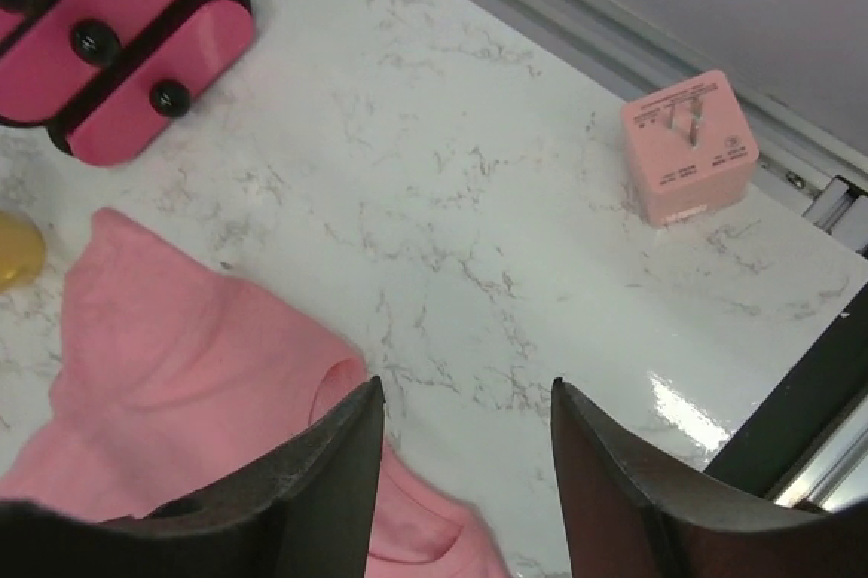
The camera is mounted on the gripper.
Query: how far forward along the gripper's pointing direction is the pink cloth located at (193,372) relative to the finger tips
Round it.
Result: ~18 centimetres
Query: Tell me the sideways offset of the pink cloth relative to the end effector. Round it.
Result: Left 21 centimetres
